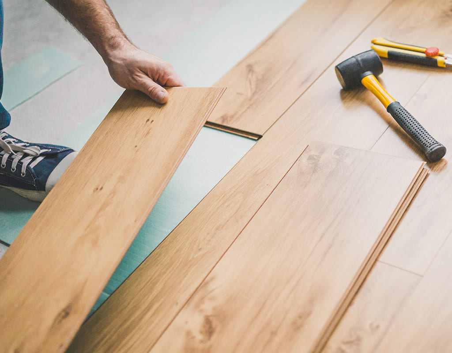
Any idea how wide the black rubber grip on mallet is, in mm? No need to be exact.
=> Approximately 31 millimeters.
How far off is the black rubber grip on mallet from whoever took this picture, in mm? No need to be exact.
=> Approximately 1071 millimeters.
